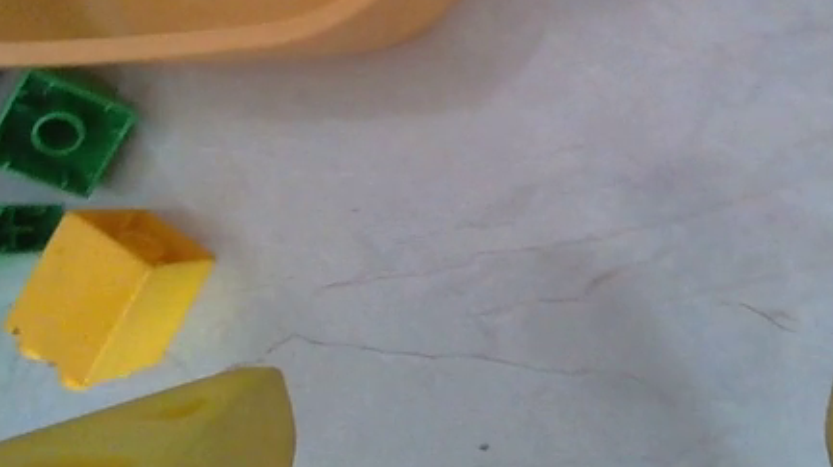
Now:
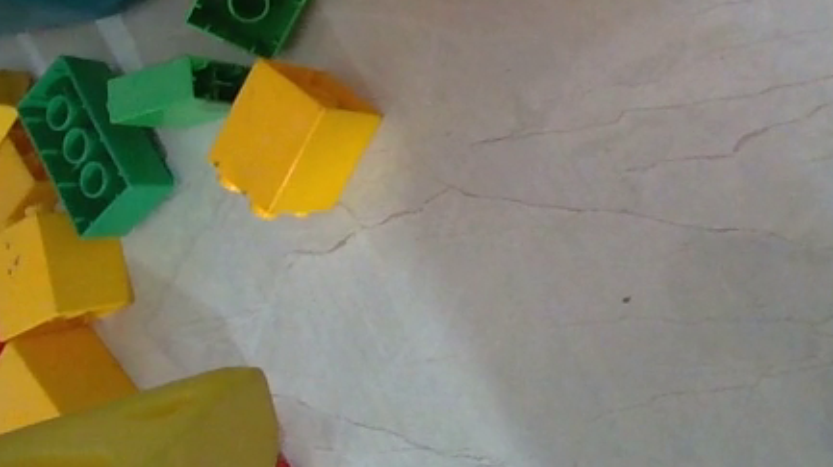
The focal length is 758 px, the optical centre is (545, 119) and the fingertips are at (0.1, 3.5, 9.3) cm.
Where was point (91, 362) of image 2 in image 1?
out of view
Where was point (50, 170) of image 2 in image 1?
out of view
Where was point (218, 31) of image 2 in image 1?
[19, 167]
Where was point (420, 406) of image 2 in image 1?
out of view
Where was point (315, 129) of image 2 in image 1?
[138, 291]
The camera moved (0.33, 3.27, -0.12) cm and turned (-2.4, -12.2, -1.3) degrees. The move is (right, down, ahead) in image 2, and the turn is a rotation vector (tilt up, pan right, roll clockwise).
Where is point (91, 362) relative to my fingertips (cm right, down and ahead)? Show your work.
Match in image 1: out of view, so can't triangulate
Depth by eye ≈ 28.3 cm
Right of the camera ≈ -17.1 cm
Down from the camera ≈ 9.2 cm
Offset = (right, down, depth) - fingertips = (-17.1, 9.2, 28.3) - (0.1, 3.5, 9.3) = (-17.2, 5.7, 19.0) cm
Would closing now pinch that exact spot? no
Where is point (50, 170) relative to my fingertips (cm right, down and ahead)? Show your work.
Match in image 1: out of view, so can't triangulate
Depth by eye ≈ 28.0 cm
Right of the camera ≈ -18.5 cm
Down from the camera ≈ 1.9 cm
Offset = (right, down, depth) - fingertips = (-18.5, 1.9, 28.0) - (0.1, 3.5, 9.3) = (-18.6, -1.6, 18.7) cm
Would closing now pinch that exact spot? no
